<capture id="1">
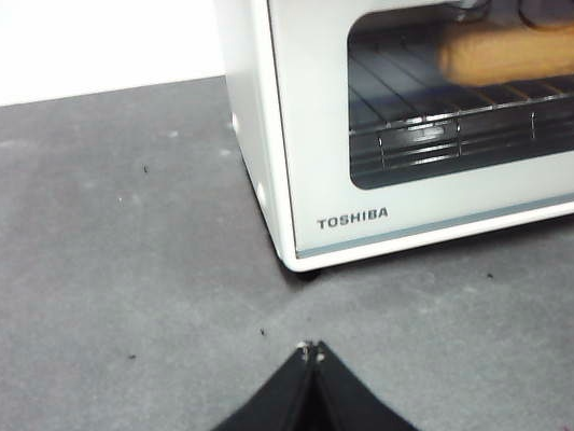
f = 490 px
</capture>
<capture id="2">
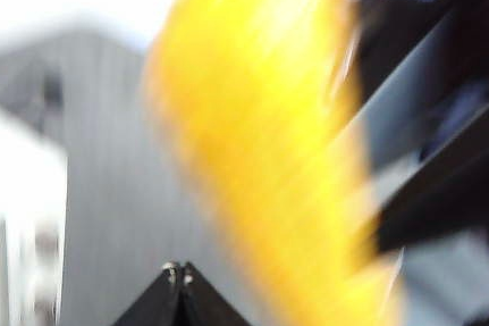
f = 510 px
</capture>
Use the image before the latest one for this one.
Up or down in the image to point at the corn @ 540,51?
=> Shift up.
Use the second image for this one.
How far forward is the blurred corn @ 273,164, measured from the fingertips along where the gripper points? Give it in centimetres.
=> The blurred corn @ 273,164 is 1.7 cm ahead.
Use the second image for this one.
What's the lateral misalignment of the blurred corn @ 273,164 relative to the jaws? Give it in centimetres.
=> It's 2.2 cm to the right.
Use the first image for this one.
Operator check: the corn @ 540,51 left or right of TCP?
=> Confirmed: right.
